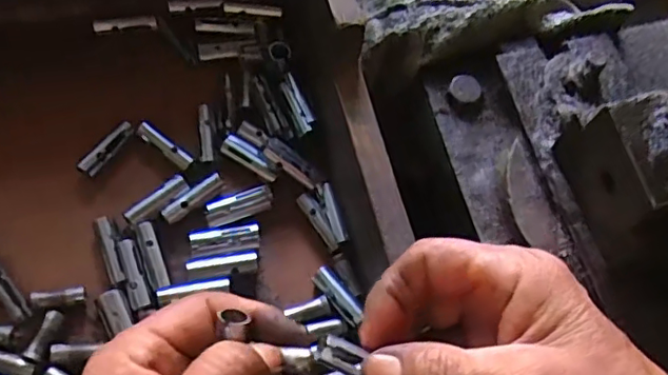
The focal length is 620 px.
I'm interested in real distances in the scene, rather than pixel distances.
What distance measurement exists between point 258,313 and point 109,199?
0.469ft

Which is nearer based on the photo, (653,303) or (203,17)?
(653,303)

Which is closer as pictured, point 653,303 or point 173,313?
point 173,313

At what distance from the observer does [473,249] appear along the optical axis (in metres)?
0.24

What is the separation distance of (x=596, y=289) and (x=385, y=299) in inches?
5.11

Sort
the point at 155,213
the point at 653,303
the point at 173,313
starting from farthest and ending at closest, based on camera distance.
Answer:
1. the point at 155,213
2. the point at 653,303
3. the point at 173,313

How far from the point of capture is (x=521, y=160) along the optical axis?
13.35 inches

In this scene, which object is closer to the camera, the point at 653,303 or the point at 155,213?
the point at 653,303

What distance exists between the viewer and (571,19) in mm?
369

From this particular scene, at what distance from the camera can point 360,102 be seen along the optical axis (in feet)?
1.09

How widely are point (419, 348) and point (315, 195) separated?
14.7cm

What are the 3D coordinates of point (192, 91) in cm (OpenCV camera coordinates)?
(-8.4, -5.7, 36.9)

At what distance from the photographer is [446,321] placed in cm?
25.6

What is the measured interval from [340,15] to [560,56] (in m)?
0.13

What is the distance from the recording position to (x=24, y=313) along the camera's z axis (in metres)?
0.30

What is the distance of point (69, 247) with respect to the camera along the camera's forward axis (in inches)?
12.93

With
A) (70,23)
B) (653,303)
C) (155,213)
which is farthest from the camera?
(70,23)

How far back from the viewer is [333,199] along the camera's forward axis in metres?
0.35

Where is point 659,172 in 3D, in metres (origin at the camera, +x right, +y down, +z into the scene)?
(0.139, -0.007, 0.265)

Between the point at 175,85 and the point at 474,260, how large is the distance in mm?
220

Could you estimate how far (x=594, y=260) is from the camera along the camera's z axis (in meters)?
0.31

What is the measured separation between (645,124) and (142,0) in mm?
291

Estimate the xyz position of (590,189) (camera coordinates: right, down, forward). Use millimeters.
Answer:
(127, 1, 306)
